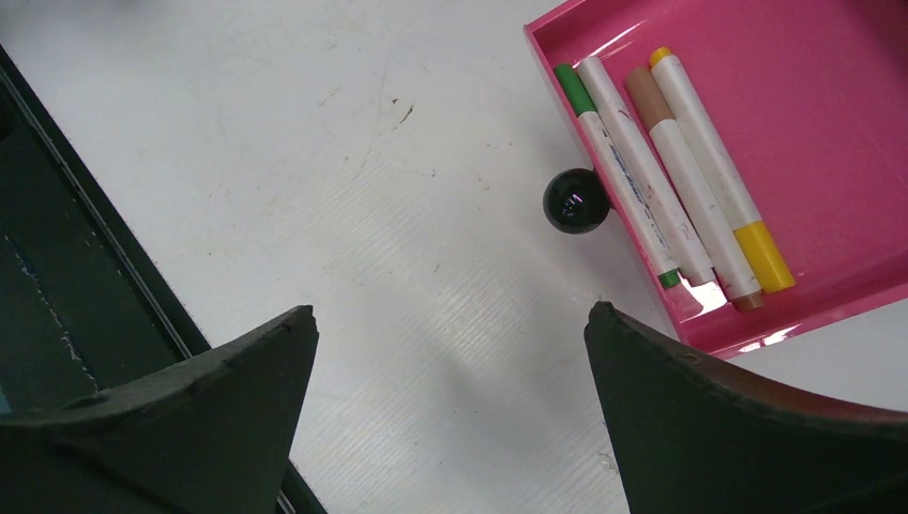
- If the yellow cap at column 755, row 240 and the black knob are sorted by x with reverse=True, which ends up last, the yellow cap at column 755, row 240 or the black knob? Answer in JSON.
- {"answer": "the black knob"}
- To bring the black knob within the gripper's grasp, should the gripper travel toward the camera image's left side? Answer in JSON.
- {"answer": "no"}
